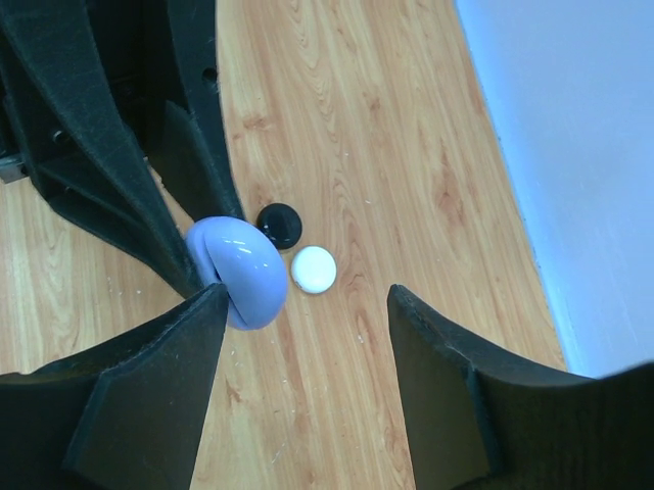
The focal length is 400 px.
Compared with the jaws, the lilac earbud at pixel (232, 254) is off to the left.
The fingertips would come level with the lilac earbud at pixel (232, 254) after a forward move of 0.5 inches.
